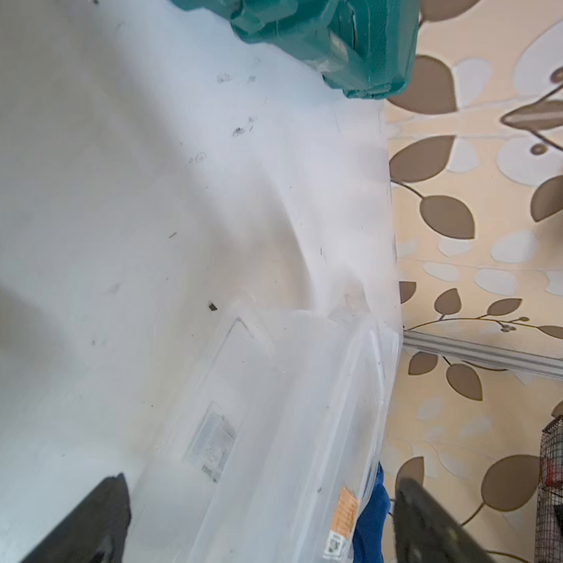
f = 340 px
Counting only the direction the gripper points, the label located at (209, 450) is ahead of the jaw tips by 8.3 centimetres.
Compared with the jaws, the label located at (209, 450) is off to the left.
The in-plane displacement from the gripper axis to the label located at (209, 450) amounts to 3.1 centimetres to the left and 7.8 centimetres down.
